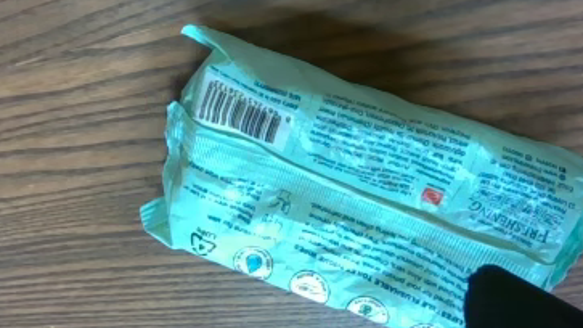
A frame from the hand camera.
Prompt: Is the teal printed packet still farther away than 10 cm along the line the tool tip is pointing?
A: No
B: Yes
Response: A

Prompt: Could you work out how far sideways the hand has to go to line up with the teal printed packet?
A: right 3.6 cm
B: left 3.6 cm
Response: A

